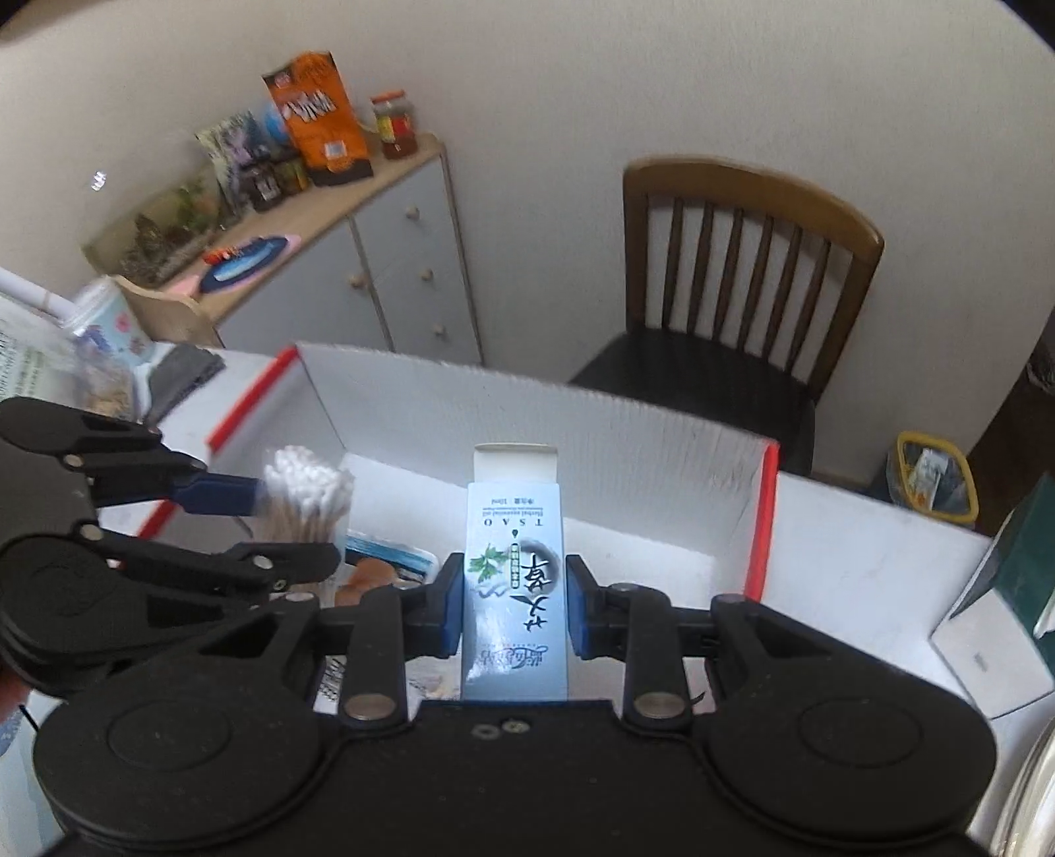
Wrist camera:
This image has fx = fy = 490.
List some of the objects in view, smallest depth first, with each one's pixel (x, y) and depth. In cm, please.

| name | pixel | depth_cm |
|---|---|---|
| green and white box | [515, 623] | 12.0 |
| white cardboard box | [681, 505] | 25.2 |
| dark gray cloth | [186, 367] | 45.3 |
| wooden chair | [162, 316] | 47.8 |
| blue plate | [257, 254] | 57.0 |
| orange snack bag | [309, 93] | 59.6 |
| white cabinet | [324, 295] | 65.2 |
| glass jar | [258, 180] | 67.6 |
| glass jar | [291, 173] | 71.4 |
| glass jar | [392, 110] | 71.8 |
| wooden chair | [760, 393] | 81.4 |

